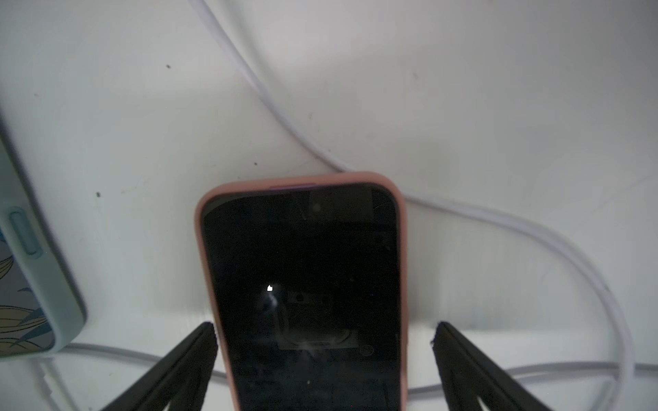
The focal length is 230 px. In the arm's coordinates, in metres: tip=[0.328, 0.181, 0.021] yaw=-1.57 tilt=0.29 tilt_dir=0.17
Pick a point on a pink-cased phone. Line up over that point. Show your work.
Pink-cased phone: at (302, 277)
Going straight down, the gripper lands at: (325, 333)
Error right in the image: about -0.008 m
Error up in the image: about 0.025 m
Image right, in the arm's axes = (cos(yaw), sin(yaw)) = (cos(-1.57), sin(-1.57)) = (0.001, -1.000)
Image up, in the arm's axes = (-sin(yaw), cos(yaw)) = (1.000, 0.001)
Move = error right * image right + error up * image up = -0.008 * (0.001, -1.000) + 0.025 * (1.000, 0.001) = (0.025, 0.008) m
Target = tip + move = (0.328, 0.181) + (0.025, 0.008) = (0.353, 0.189) m
Length of the move = sqrt(0.025^2 + 0.008^2) = 0.026 m
Lined up to begin with (within 0.02 m)? 0.026 >= 0.02, so no
